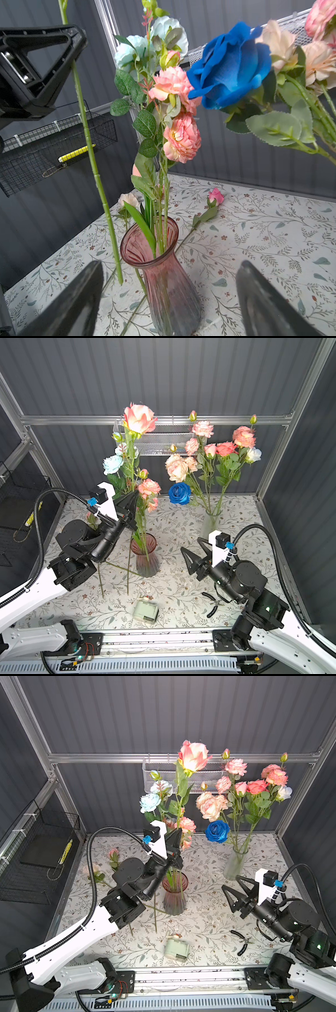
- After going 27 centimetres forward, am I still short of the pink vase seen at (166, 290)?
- no
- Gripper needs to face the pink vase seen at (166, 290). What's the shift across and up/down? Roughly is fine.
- 0 centimetres to the left, 23 centimetres down
